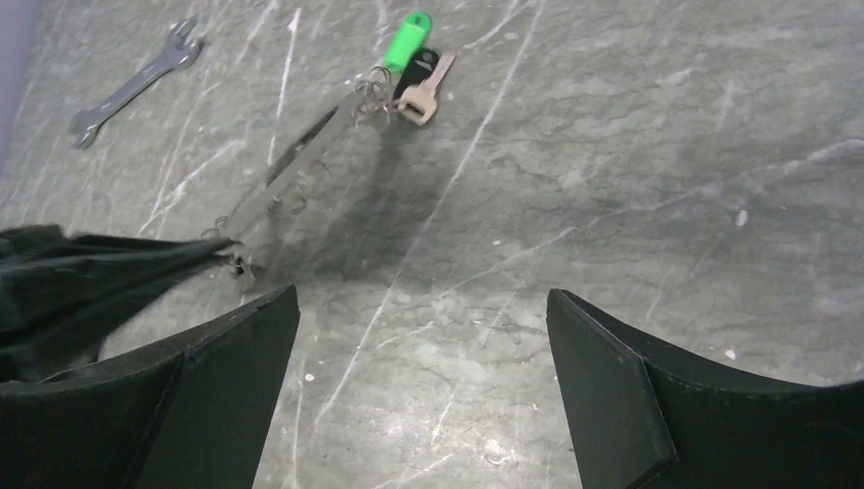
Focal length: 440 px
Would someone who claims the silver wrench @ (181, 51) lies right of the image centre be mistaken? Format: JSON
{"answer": "yes"}

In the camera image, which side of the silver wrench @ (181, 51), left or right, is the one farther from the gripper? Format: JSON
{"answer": "left"}

